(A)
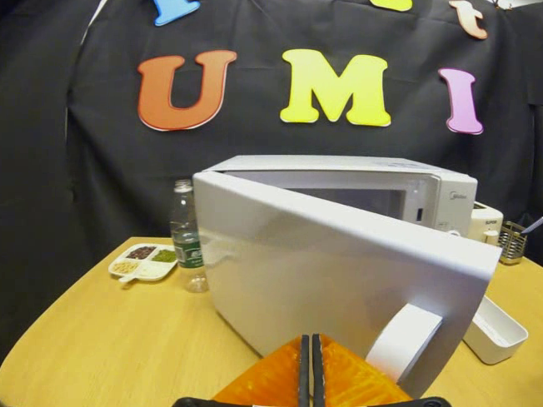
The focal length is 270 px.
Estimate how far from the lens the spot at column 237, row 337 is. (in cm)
32.9 cm.
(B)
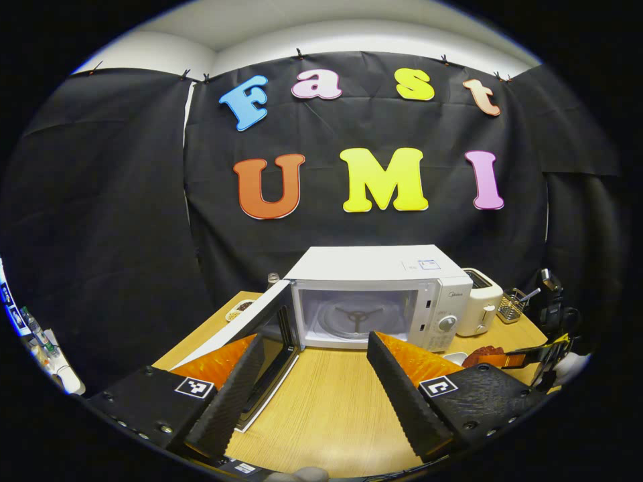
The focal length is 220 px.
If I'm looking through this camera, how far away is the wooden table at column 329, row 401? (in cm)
31.6 cm.
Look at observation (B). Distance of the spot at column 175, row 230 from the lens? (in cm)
77.4 cm.
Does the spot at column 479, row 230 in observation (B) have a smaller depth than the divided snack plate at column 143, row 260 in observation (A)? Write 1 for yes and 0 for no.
0
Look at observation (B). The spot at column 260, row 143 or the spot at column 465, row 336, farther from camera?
The spot at column 260, row 143.
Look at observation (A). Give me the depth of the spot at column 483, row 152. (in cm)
71.8 cm.
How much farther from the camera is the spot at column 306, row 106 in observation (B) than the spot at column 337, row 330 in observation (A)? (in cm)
58.5 cm.
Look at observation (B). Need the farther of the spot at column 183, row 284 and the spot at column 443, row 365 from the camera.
The spot at column 183, row 284.
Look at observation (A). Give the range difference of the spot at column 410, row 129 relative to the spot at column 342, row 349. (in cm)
63.3 cm.
